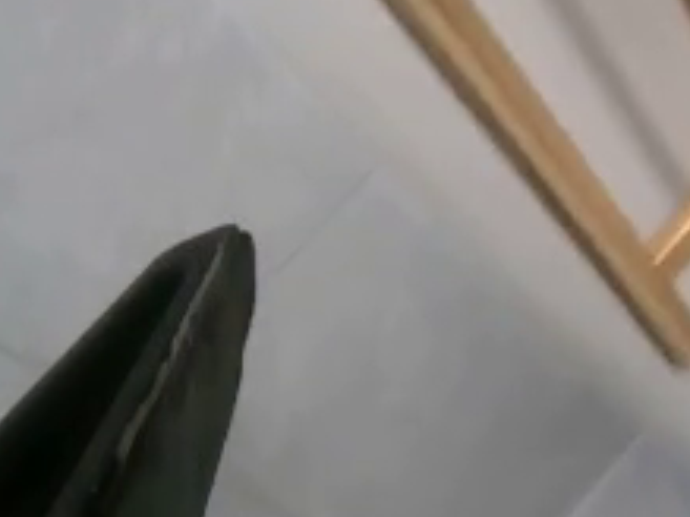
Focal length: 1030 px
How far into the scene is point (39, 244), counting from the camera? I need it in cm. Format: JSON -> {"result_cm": 57.5}
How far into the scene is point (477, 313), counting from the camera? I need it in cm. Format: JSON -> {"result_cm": 71.9}
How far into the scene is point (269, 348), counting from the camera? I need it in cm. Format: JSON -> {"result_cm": 66.5}
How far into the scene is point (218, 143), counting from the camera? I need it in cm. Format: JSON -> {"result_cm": 59.0}
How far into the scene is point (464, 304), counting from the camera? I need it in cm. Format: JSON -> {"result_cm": 71.1}
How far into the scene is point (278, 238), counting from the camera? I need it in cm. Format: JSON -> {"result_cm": 63.0}
